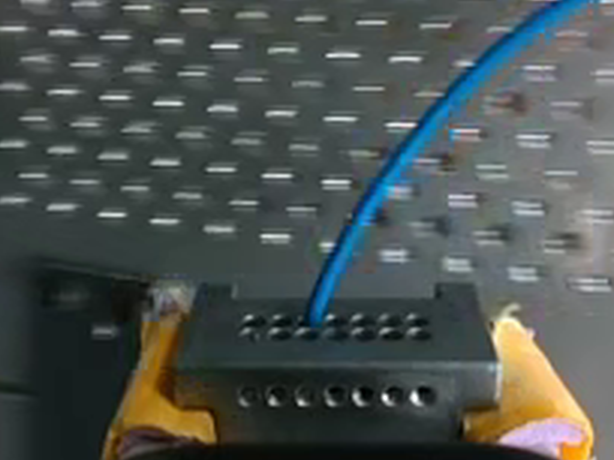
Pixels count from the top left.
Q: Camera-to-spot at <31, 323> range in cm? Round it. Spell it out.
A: thirty-three centimetres
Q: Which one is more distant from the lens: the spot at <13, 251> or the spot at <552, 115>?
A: the spot at <13, 251>
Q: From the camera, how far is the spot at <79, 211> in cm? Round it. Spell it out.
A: thirty-two centimetres
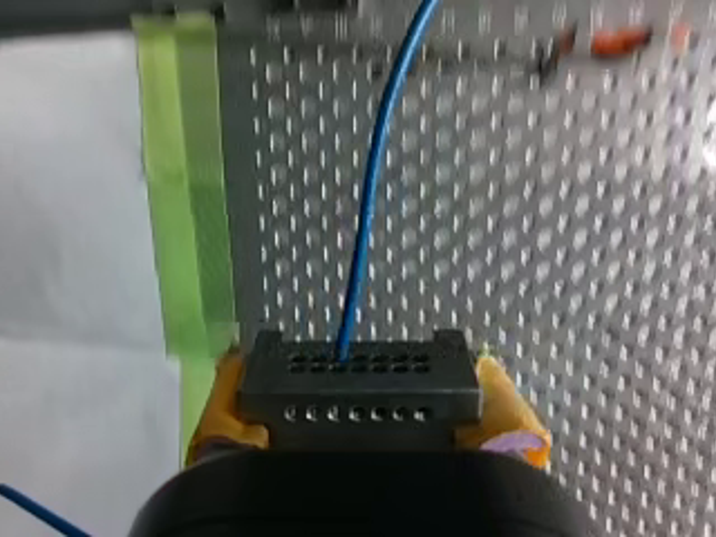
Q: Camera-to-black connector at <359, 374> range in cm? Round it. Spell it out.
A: twelve centimetres
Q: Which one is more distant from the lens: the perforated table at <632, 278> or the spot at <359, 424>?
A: the perforated table at <632, 278>
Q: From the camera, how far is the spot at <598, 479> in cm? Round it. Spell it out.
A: forty-three centimetres
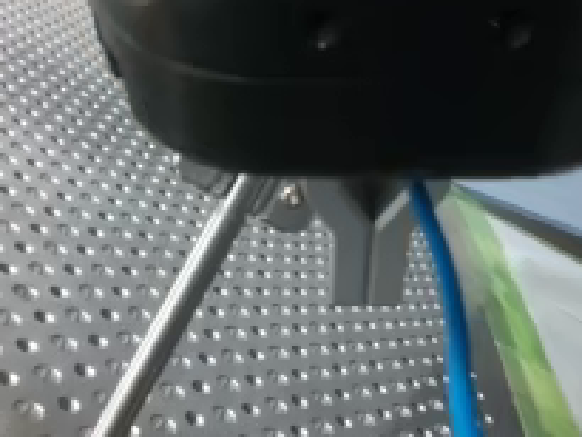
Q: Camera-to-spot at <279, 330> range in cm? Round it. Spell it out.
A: thirty-eight centimetres
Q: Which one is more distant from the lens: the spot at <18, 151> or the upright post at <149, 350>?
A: the spot at <18, 151>
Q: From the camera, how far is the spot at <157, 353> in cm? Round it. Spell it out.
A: twenty centimetres
